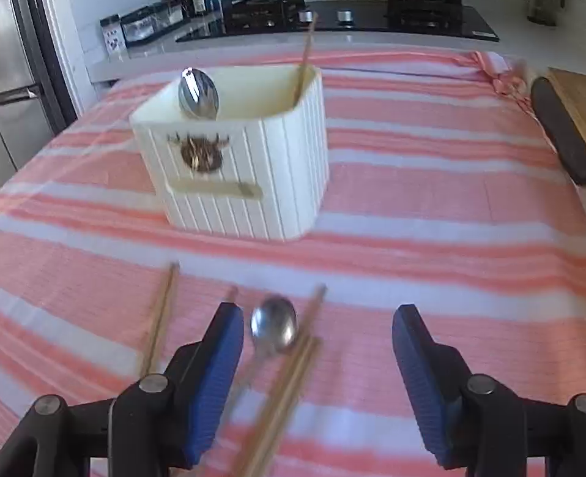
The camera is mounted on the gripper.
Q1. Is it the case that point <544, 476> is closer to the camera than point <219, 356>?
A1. Nope.

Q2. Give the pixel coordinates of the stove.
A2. <353, 17>

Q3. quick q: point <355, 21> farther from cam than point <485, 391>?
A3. Yep.

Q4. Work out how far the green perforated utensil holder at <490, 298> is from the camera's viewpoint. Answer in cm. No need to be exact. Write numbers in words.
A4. No green perforated utensil holder visible.

